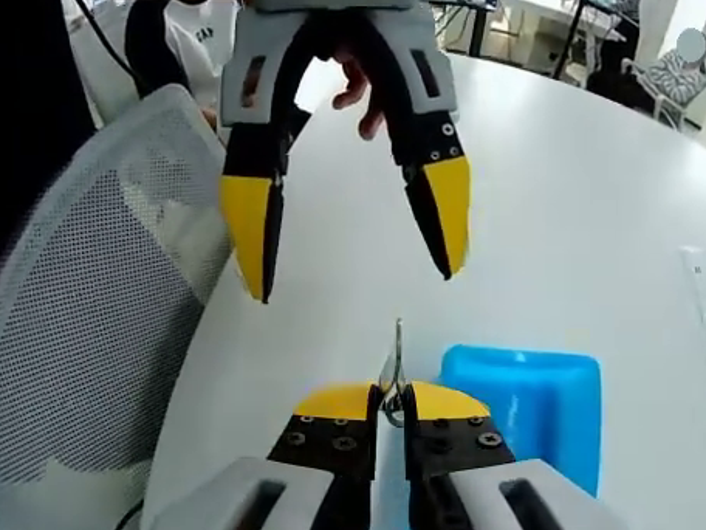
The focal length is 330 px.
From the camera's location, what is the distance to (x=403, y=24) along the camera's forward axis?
0.121 meters

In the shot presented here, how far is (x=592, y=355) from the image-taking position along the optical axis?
0.236 m

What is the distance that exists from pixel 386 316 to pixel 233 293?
0.458ft

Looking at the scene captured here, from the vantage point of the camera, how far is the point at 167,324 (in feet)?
0.897

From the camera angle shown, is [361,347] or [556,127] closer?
[361,347]

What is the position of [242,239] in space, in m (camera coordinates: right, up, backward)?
(-0.043, 0.009, -0.121)

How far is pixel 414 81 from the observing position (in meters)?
0.124

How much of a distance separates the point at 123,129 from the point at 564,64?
2.369 metres

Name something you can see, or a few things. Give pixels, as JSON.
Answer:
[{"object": "tweezers", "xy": [397, 361]}]

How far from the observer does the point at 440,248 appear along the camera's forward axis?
0.132m

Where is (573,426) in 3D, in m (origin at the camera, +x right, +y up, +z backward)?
(0.161, -0.129, -0.185)

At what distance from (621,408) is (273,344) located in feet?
1.048

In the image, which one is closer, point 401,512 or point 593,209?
point 401,512

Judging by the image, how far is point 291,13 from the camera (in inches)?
4.49

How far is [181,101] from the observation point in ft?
0.830

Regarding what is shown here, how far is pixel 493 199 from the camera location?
0.341m

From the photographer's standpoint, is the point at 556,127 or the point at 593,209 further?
the point at 556,127

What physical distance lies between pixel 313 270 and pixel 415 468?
240mm
